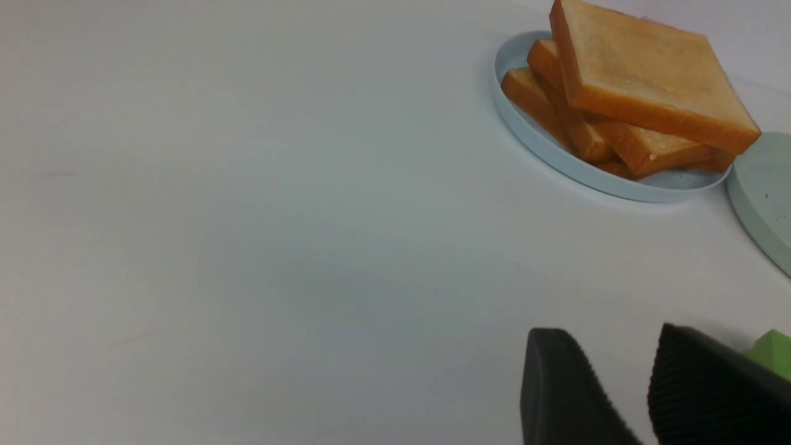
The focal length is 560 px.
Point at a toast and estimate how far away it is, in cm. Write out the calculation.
Position in the image: (644, 75)
Opposite edges: (558, 48), (740, 101)
Size in pixels = √((740 - 558)² + (101 - 48)²) = 190 px
Physical size ≈ 11.9 cm
Distance from the camera = focal length · physical size / size in pixels = 560 · 11.9 / 190 = 35.1 cm
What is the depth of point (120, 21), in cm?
35.7
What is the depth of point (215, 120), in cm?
31.6
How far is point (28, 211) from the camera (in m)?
0.247
